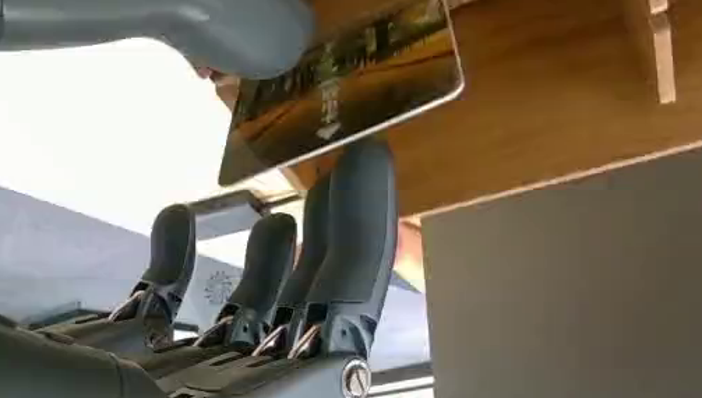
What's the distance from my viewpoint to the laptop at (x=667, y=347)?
0.267 m
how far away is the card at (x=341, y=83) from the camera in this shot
0.134 m
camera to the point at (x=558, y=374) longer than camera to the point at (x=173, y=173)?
no
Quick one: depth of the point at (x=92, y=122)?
0.361 m
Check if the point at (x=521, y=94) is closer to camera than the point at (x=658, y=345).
yes
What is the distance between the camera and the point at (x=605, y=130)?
0.164 m
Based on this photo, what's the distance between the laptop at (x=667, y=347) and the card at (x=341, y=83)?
0.213 m
